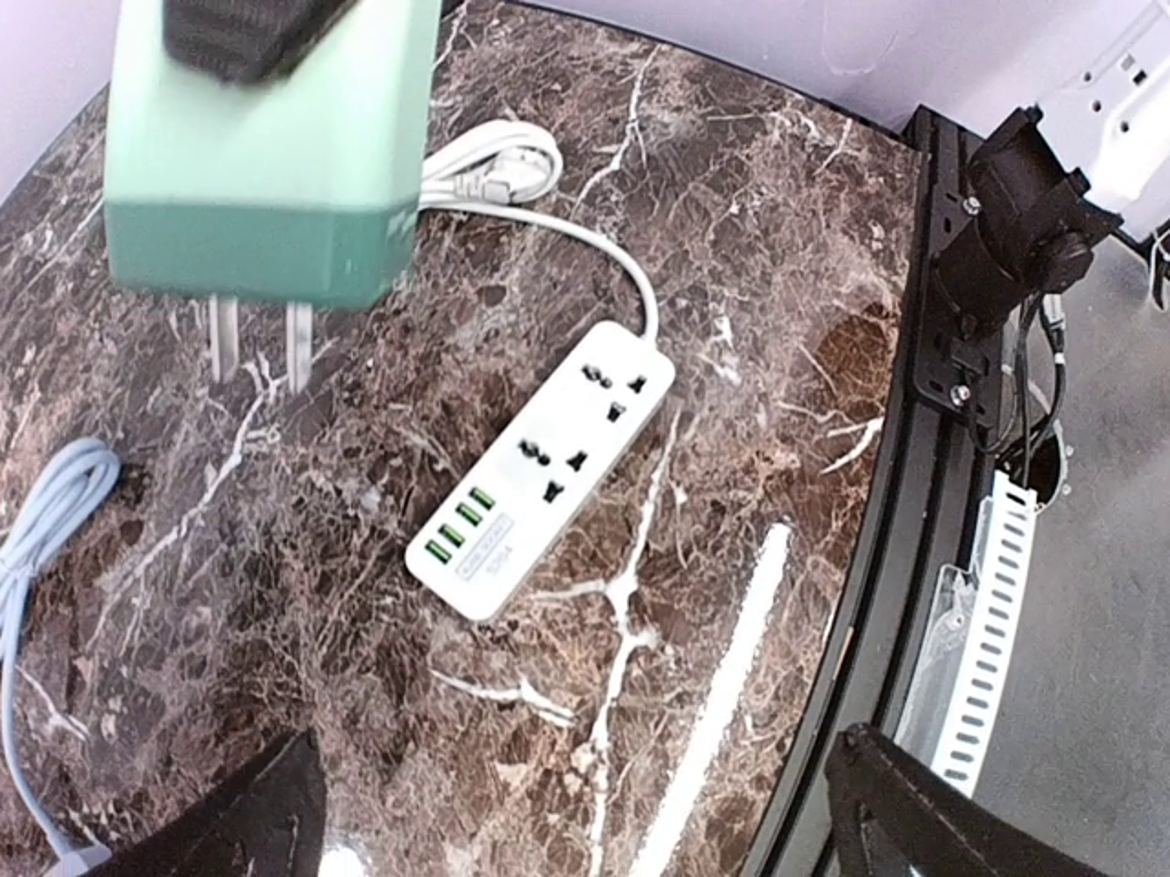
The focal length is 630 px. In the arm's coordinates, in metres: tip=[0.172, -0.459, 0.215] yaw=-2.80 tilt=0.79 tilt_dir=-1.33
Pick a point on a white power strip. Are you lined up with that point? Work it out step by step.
White power strip: at (545, 464)
Going straight down, the gripper lands at: (541, 706)
Offset right in the image ≈ 0.002 m
Offset up in the image ≈ 0.109 m
Image right, in the arm's axes = (cos(yaw), sin(yaw)) = (cos(-2.80), sin(-2.80)) = (-0.942, -0.335)
Image up, in the arm's axes = (-sin(yaw), cos(yaw)) = (0.335, -0.942)
Move = offset right · image right + offset up · image up = 0.002 · (-0.942, -0.335) + 0.109 · (0.335, -0.942) = (0.035, -0.103) m
Target = tip + move = (0.172, -0.459) + (0.035, -0.103) = (0.207, -0.562) m
Length of the move = √(0.035² + (-0.103)²) = 0.109 m
Lined up (within 0.02 m)? 0.109 ≥ 0.02, so no
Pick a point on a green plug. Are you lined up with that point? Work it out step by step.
Green plug: at (275, 158)
Going straight down, the gripper lands at: (541, 706)
Offset right in the image ≈ -0.038 m
Offset up in the image ≈ 0.067 m
Image right, in the arm's axes = (cos(yaw), sin(yaw)) = (cos(-2.80), sin(-2.80)) = (-0.942, -0.335)
Image up, in the arm's axes = (-sin(yaw), cos(yaw)) = (0.335, -0.942)
Move = offset right · image right + offset up · image up = -0.038 · (-0.942, -0.335) + 0.067 · (0.335, -0.942) = (0.058, -0.050) m
Target = tip + move = (0.172, -0.459) + (0.058, -0.050) = (0.230, -0.509) m
Length of the move = √(0.058² + (-0.050)²) = 0.077 m
Lined up (within 0.02 m)? 0.077 ≥ 0.02, so no
